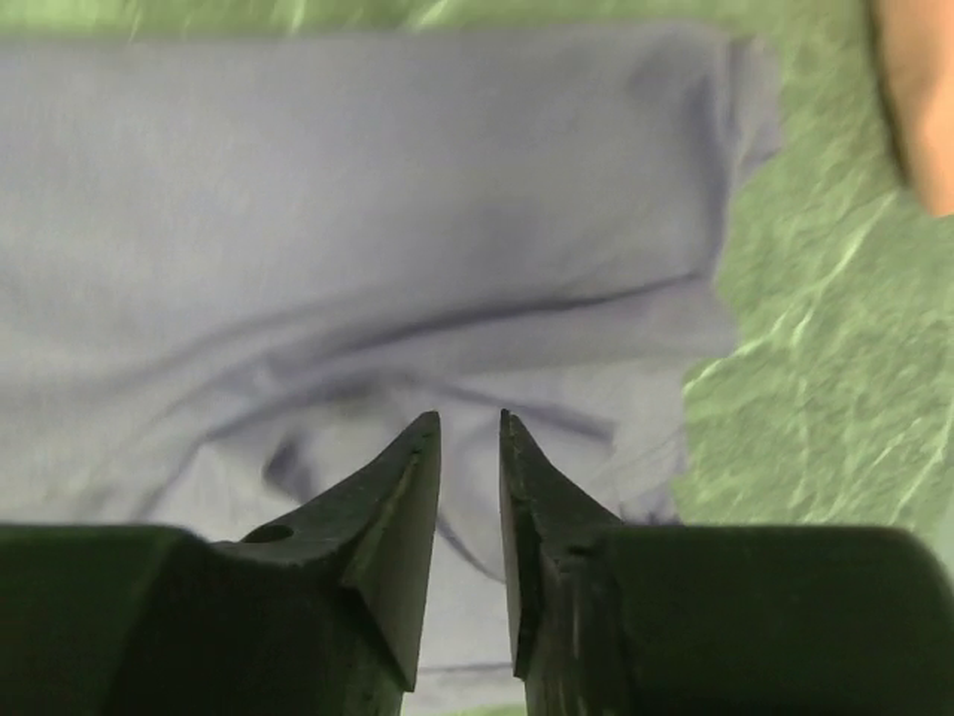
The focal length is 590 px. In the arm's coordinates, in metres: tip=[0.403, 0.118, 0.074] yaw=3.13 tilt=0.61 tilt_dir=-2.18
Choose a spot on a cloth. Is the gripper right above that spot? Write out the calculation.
Cloth: pixel (276, 249)
Going straight down, the gripper lands at: (410, 347)
Error right in the image ≈ -0.039 m
Error up in the image ≈ 0.038 m
Image right, in the arm's axes = (cos(yaw), sin(yaw)) = (cos(3.13), sin(3.13)) = (-1.000, 0.012)
Image up, in the arm's axes = (-sin(yaw), cos(yaw)) = (-0.012, -1.000)
Move = error right × image right + error up × image up = -0.039 × (-1.000, 0.012) + 0.038 × (-0.012, -1.000) = (0.039, -0.038) m
Target = tip + move = (0.403, 0.118) + (0.039, -0.038) = (0.442, 0.080) m
Distance to move = √(0.039² + (-0.038)²) = 0.054 m
Lined up (within 0.02 m)? 0.054 ≥ 0.02, so no
